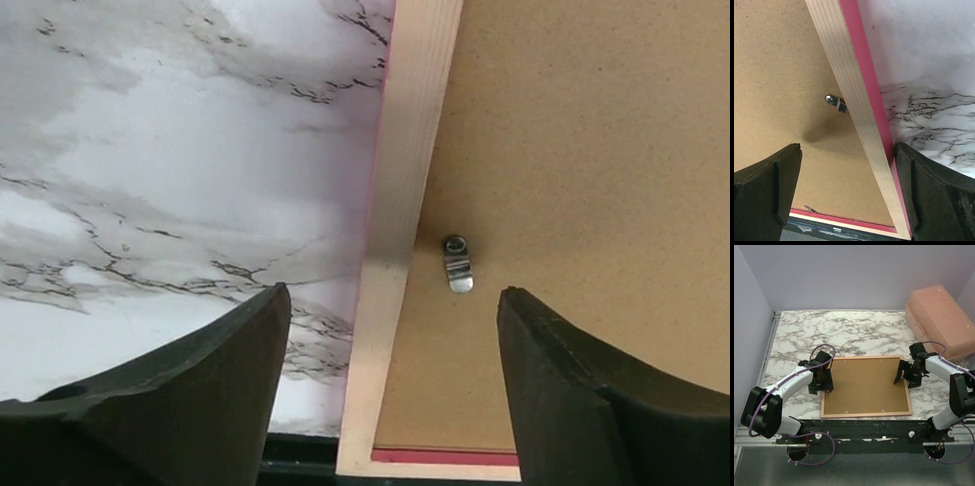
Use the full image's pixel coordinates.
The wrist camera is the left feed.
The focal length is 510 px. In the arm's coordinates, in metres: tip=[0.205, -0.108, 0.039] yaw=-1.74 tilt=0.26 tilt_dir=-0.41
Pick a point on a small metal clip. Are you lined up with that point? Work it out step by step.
Small metal clip: pixel (456, 265)
Where the gripper would land: (395, 254)
Offset right in the image ≈ 0.021 m
Offset up in the image ≈ -0.008 m
Image right, in the arm's axes = (cos(yaw), sin(yaw)) = (cos(-1.74), sin(-1.74)) = (-0.168, -0.986)
Image up, in the arm's axes = (-sin(yaw), cos(yaw)) = (0.986, -0.168)
Move = offset right × image right + offset up × image up = 0.021 × (-0.168, -0.986) + (-0.008) × (0.986, -0.168) = (-0.011, -0.019) m
Goal = tip + move = (0.205, -0.108) + (-0.011, -0.019) = (0.194, -0.127) m
Distance to move = √((-0.011)² + (-0.019)²) = 0.022 m
Lined up (within 0.02 m)? 0.022 ≥ 0.02, so no
